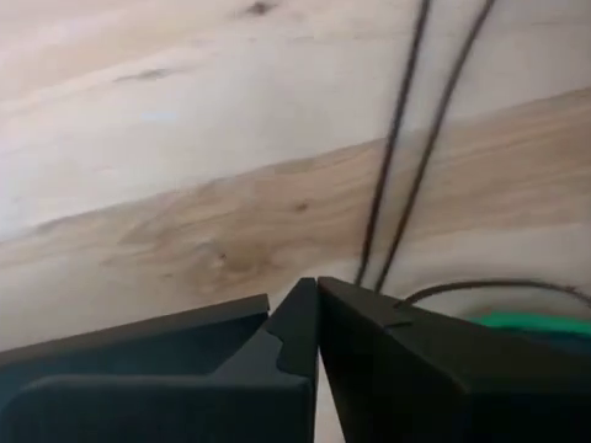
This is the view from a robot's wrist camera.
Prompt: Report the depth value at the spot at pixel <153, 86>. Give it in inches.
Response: 5.1

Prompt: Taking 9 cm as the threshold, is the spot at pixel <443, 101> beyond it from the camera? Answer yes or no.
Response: yes

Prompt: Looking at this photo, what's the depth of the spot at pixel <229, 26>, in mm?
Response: 127

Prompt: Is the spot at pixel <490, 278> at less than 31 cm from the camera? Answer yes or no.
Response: yes

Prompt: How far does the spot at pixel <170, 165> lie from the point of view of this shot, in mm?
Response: 136

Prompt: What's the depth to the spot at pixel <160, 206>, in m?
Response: 0.139

